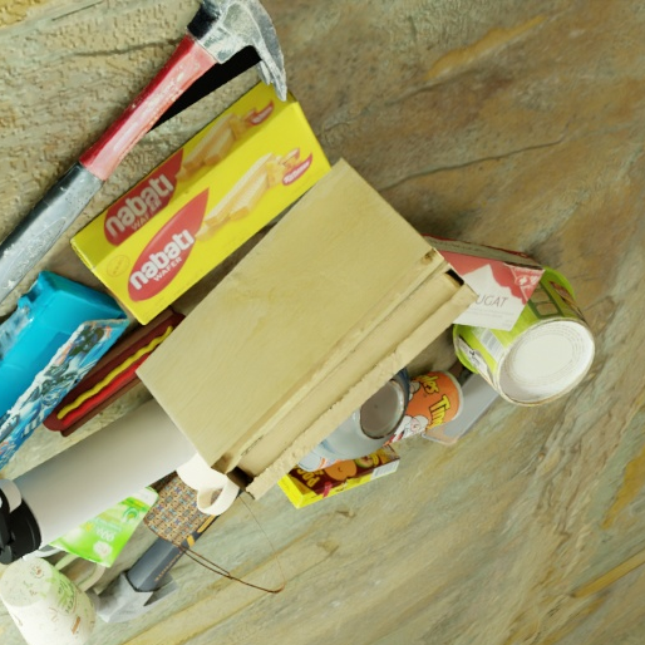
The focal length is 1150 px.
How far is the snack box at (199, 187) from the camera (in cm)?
89.9
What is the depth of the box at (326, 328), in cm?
95.5
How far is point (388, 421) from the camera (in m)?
1.277
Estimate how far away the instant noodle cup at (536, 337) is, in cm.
127.8
